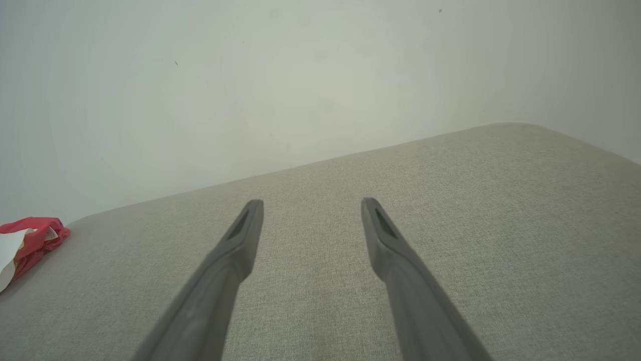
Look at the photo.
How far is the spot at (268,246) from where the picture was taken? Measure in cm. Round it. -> Maybe 28 cm.
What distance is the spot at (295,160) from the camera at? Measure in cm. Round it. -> 66 cm.
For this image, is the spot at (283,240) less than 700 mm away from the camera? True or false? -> True.
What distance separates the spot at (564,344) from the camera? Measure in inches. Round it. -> The camera is 6 in from the spot at (564,344).
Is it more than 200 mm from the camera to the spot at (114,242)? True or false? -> True.
